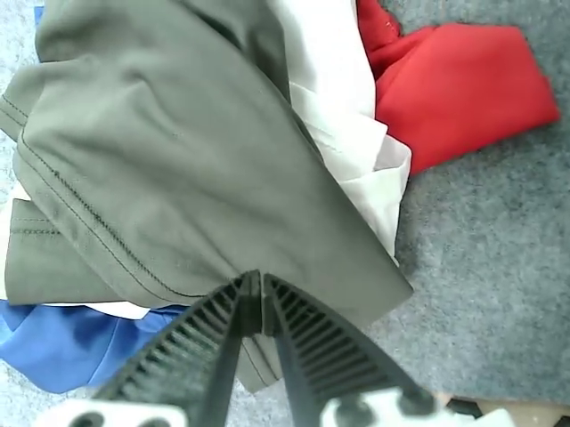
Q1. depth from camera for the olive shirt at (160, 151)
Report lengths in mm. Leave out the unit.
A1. 183

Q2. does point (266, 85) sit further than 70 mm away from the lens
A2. Yep

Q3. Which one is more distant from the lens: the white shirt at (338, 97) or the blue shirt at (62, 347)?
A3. blue shirt

